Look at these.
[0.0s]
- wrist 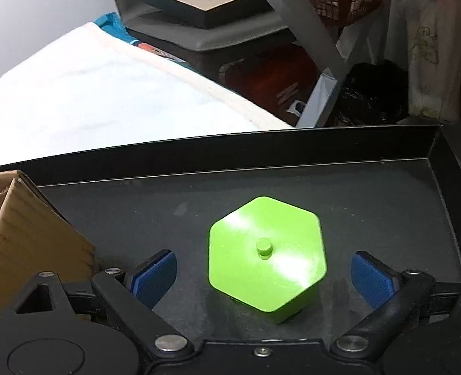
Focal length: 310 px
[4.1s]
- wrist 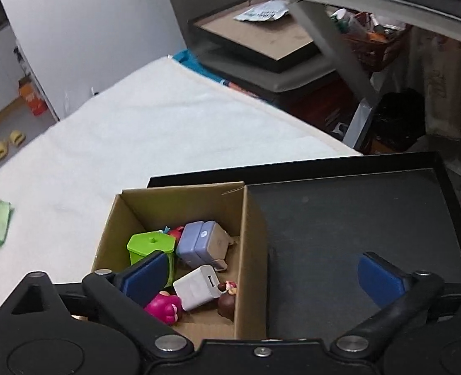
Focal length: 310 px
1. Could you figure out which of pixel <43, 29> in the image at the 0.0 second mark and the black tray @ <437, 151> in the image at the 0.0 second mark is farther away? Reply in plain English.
Measured from the camera, the farther of pixel <43, 29> in the image at the 0.0 second mark and the black tray @ <437, 151> in the image at the 0.0 second mark is pixel <43, 29> in the image at the 0.0 second mark.
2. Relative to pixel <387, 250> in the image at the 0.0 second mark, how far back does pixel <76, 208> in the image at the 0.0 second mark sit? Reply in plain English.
The difference in camera distance, pixel <76, 208> in the image at the 0.0 second mark minus pixel <387, 250> in the image at the 0.0 second mark, is 2.5 in.
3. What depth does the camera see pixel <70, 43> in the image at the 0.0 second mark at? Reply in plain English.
The range from the camera to pixel <70, 43> in the image at the 0.0 second mark is 19.7 in.
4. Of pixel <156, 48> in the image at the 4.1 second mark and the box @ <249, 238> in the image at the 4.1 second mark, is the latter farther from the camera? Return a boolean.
False
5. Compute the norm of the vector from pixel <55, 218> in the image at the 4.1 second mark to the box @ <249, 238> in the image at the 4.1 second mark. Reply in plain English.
Pixel <55, 218> in the image at the 4.1 second mark and the box @ <249, 238> in the image at the 4.1 second mark are 14.8 in apart.
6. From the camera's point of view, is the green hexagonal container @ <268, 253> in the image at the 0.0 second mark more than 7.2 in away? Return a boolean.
False
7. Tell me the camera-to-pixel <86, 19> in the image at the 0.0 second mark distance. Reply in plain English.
Pixel <86, 19> in the image at the 0.0 second mark sits 48.0 in from the camera.
